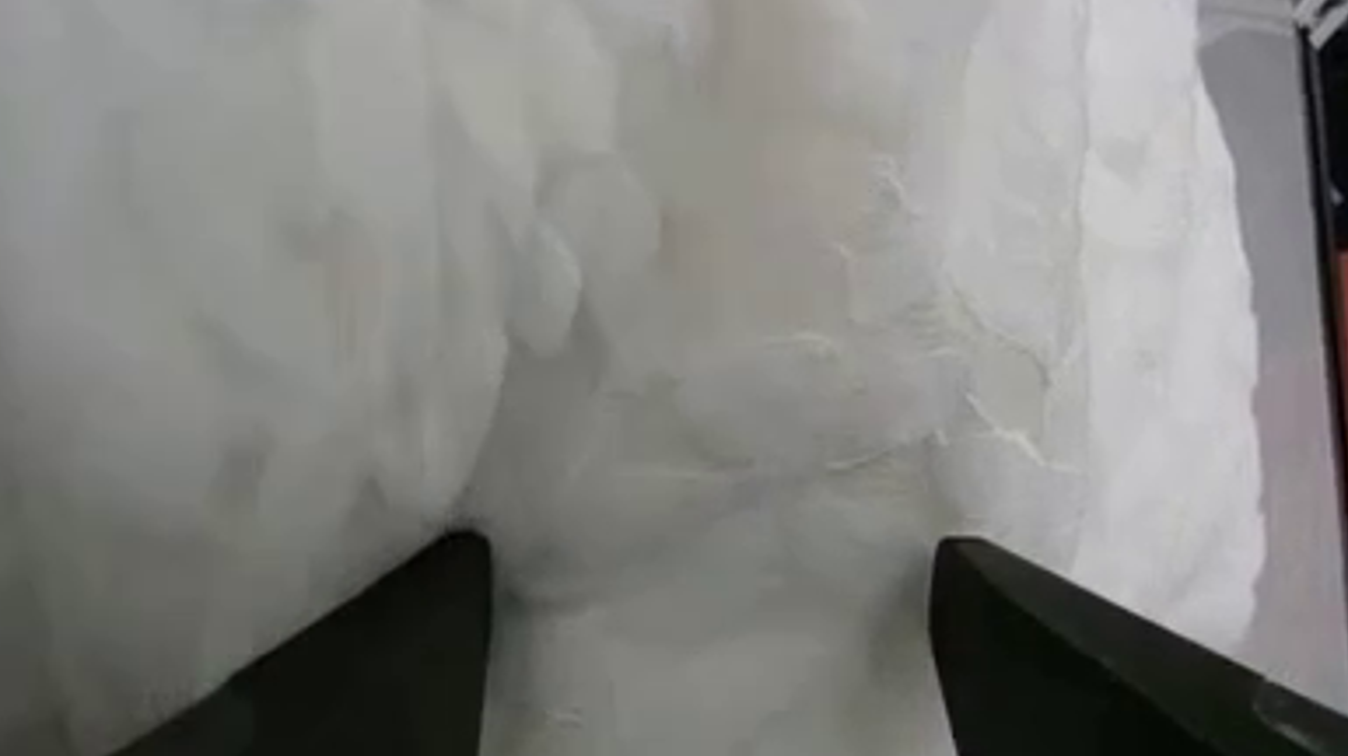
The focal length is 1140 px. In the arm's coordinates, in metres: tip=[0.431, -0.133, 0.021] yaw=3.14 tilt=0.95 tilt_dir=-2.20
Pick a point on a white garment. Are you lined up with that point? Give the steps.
White garment: at (204, 173)
Where the gripper would land if lowered vertically: (620, 615)
Error right in the picture ~ -0.049 m
Error up in the picture ~ 0.034 m
Picture right, in the arm's axes = (cos(yaw), sin(yaw)) = (cos(3.14), sin(3.14)) = (-1.000, 0.002)
Picture up, in the arm's axes = (-sin(yaw), cos(yaw)) = (-0.002, -1.000)
Move = error right * picture right + error up * picture up = -0.049 * (-1.000, 0.002) + 0.034 * (-0.002, -1.000) = (0.049, -0.034) m
Target = tip + move = (0.431, -0.133) + (0.049, -0.034) = (0.480, -0.167) m
Length of the move = sqrt(0.049**2 + (-0.034)**2) = 0.060 m
Lined up (within 0.02 m)? 0.060 >= 0.02, so no
